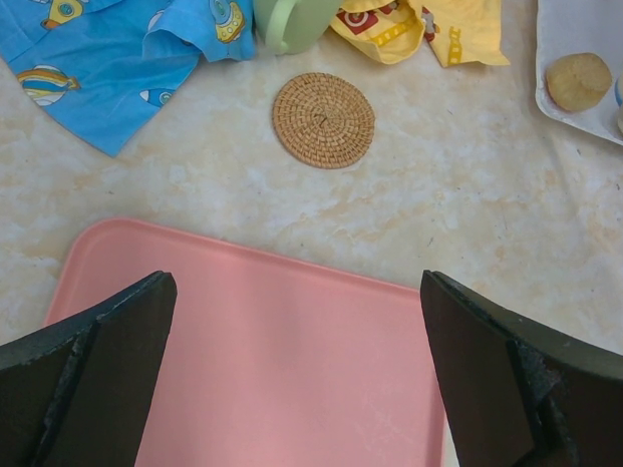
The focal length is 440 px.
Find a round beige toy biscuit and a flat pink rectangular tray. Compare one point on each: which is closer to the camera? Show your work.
Round beige toy biscuit: at (579, 82), depth ≈ 44.6 cm
Flat pink rectangular tray: at (285, 367), depth ≈ 33.2 cm
Depths: 33.2 < 44.6
Closer to the camera: flat pink rectangular tray
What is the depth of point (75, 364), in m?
0.084
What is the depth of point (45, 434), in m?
0.074
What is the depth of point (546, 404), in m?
0.074
